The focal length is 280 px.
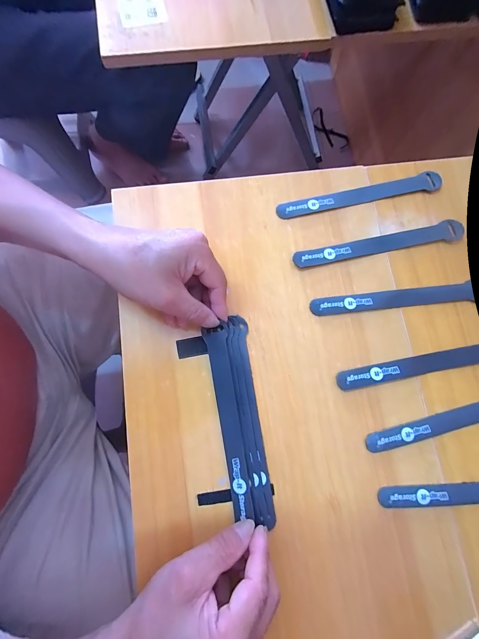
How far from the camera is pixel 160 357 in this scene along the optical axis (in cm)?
27.9

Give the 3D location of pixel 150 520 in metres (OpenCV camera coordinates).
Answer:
(-0.082, 0.185, 0.255)

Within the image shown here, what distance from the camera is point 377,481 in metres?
0.268

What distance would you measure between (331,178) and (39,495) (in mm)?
503

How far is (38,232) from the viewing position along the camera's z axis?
222 mm

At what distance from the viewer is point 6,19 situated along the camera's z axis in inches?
17.81

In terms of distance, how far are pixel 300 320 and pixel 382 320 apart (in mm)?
91

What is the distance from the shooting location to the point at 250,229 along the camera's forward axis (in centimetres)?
31.1

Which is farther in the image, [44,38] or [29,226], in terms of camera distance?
[44,38]

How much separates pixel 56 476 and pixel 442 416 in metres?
0.442

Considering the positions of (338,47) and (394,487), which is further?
(338,47)

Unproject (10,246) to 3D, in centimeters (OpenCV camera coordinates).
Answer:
(-28.8, -9.2, 34.8)

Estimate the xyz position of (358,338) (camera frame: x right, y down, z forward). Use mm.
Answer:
(127, 20, 296)

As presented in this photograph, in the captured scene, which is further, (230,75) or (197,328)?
(230,75)

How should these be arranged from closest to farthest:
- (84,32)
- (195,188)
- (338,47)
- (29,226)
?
(29,226), (195,188), (84,32), (338,47)

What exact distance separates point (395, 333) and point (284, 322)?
121 mm

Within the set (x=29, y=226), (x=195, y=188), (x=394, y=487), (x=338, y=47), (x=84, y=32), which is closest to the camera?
(x=29, y=226)

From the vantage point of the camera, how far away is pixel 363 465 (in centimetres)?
27.1

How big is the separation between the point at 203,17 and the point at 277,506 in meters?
0.696

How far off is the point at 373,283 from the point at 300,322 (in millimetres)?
94

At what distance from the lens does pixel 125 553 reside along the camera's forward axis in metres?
0.307

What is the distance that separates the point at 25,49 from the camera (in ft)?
1.557

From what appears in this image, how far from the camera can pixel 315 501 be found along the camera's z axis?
259 mm
